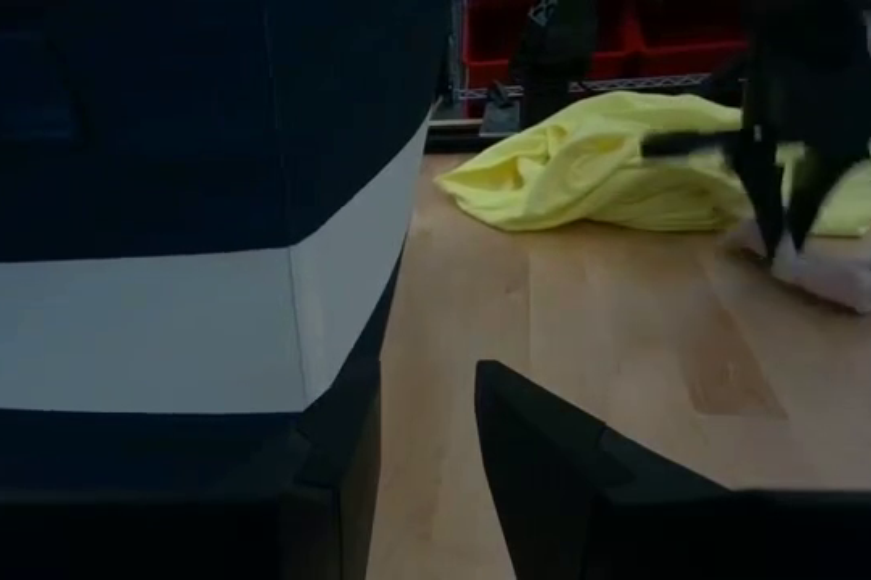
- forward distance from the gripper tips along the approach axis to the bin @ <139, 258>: 4.8 centimeters
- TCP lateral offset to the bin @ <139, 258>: 8.0 centimeters left
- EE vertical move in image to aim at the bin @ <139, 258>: Up
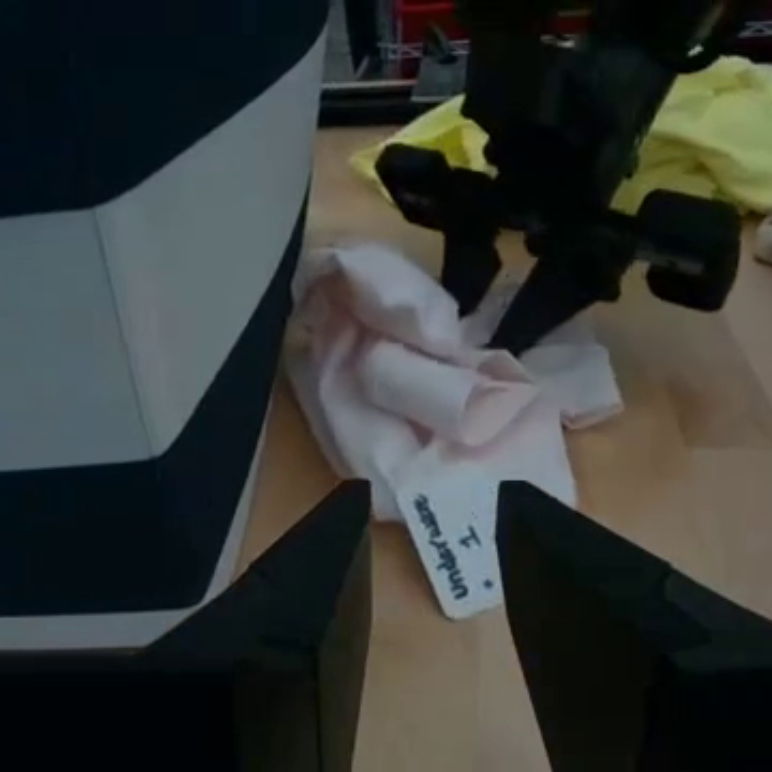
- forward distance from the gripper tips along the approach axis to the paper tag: 12.4 centimeters
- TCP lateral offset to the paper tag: 1.9 centimeters right
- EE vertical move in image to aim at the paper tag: Down
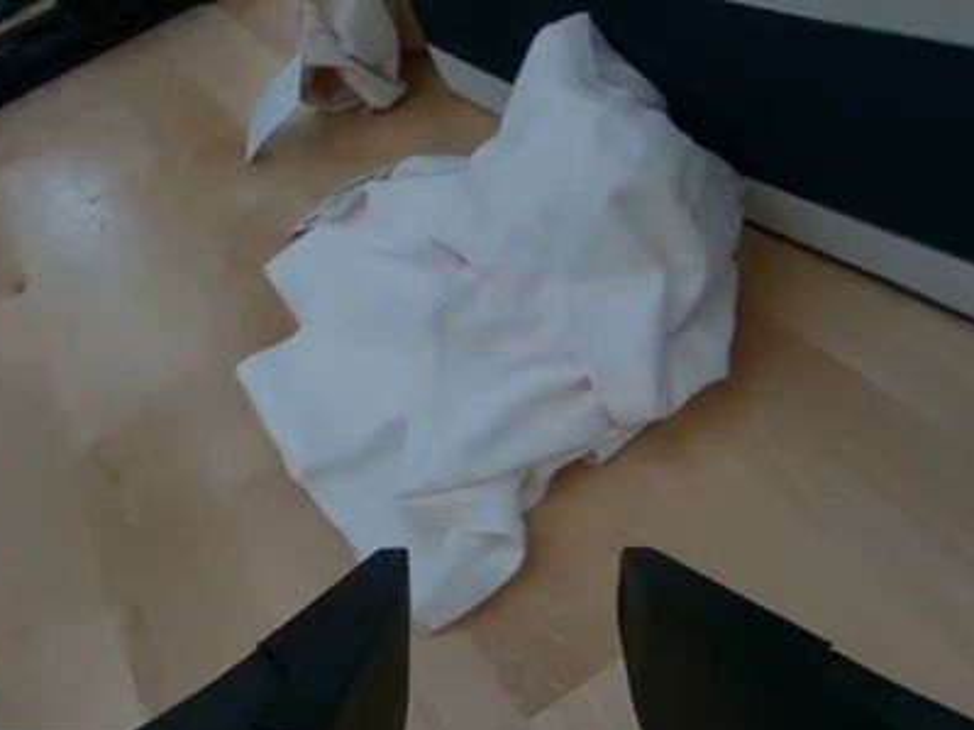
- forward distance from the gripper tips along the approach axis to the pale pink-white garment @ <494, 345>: 11.5 centimeters
